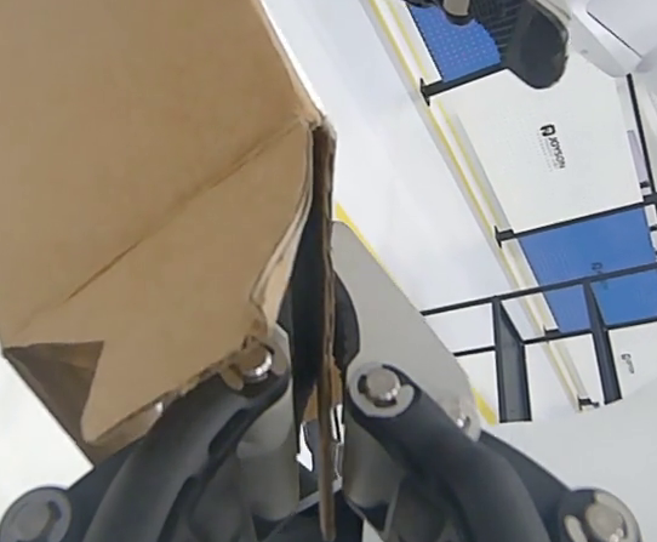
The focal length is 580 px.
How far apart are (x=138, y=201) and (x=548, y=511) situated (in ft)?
0.28

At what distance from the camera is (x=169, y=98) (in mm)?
110

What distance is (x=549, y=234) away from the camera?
12.875 feet

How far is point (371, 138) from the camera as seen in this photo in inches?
103.15

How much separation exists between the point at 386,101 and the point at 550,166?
145.3 cm

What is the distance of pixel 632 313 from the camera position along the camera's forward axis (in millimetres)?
3376

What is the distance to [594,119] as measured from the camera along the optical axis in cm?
348.2

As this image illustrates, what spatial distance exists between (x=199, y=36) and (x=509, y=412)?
6.803ft

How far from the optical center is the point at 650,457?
453 millimetres

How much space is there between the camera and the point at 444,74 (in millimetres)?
3415

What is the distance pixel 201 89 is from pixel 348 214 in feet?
7.03

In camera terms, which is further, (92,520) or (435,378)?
(435,378)

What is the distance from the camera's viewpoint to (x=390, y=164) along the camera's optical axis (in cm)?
275.4

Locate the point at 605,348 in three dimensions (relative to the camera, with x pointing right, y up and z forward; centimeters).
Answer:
(96.5, -27.0, 203.1)

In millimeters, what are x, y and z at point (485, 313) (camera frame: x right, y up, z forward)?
(835, -224, 3113)

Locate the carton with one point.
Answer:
[104, 91]

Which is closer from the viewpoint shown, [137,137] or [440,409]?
[440,409]
